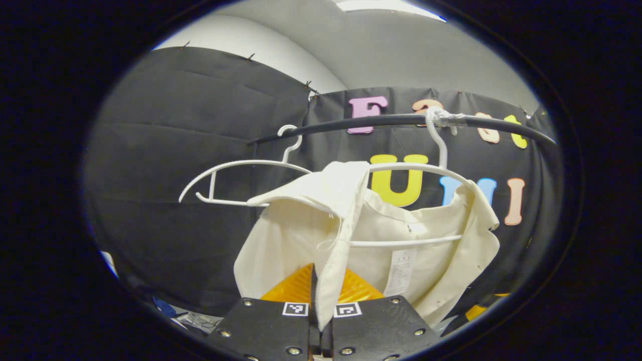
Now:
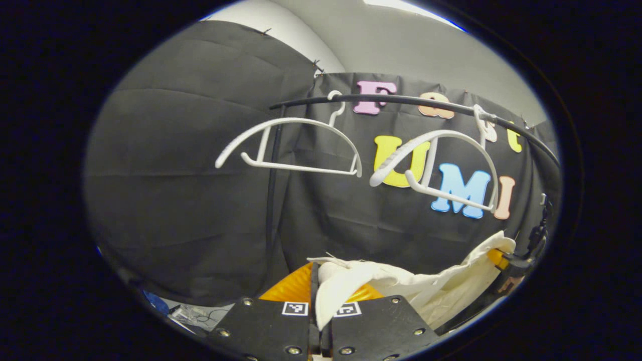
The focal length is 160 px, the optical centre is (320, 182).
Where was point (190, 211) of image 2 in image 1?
[193, 234]
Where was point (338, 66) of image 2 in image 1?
[336, 84]
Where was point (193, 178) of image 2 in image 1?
[195, 205]
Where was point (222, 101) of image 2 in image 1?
[216, 134]
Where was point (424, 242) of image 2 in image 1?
hidden
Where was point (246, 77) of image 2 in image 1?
[237, 109]
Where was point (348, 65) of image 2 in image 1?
[346, 82]
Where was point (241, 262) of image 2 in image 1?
hidden
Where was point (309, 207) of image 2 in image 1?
hidden
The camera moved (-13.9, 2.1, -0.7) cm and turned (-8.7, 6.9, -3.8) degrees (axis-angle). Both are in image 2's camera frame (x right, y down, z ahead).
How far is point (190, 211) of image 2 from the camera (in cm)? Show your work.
Same point in image 1: (193, 234)
Lens distortion: too large to triangulate
Depth by eye ~ 57.0 cm
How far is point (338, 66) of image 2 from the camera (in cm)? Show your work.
Same point in image 1: (336, 84)
Lens distortion: too large to triangulate
Depth by eye ~ 180.4 cm
